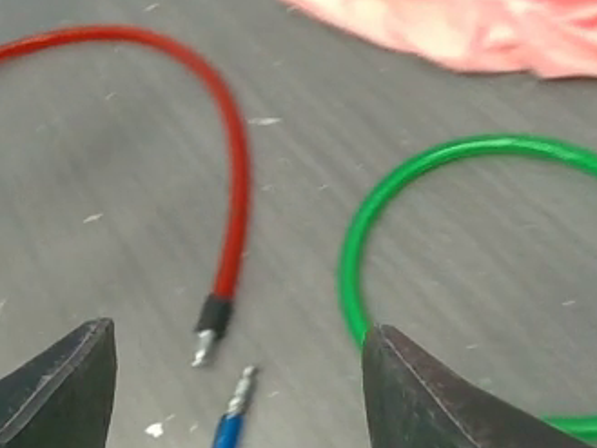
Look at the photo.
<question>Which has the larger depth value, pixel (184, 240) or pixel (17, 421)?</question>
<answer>Pixel (184, 240)</answer>
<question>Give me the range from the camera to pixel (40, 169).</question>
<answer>About 60.3 centimeters</answer>
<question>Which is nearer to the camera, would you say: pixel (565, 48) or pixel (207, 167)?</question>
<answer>Pixel (565, 48)</answer>
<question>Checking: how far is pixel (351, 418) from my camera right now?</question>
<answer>About 41.1 centimeters</answer>
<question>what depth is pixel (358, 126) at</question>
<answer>About 51.7 centimeters</answer>
